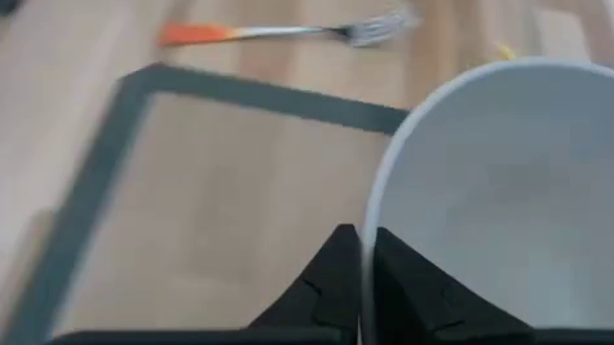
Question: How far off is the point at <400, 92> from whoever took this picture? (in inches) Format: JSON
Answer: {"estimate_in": 12.9}

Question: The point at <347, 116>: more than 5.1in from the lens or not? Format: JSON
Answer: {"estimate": true}

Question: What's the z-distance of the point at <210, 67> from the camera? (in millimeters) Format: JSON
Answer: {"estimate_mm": 319}

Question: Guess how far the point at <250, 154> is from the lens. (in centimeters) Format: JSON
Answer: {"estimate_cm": 28.7}

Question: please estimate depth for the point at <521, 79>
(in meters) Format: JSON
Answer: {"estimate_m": 0.125}

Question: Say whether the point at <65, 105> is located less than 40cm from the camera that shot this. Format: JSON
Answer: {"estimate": true}

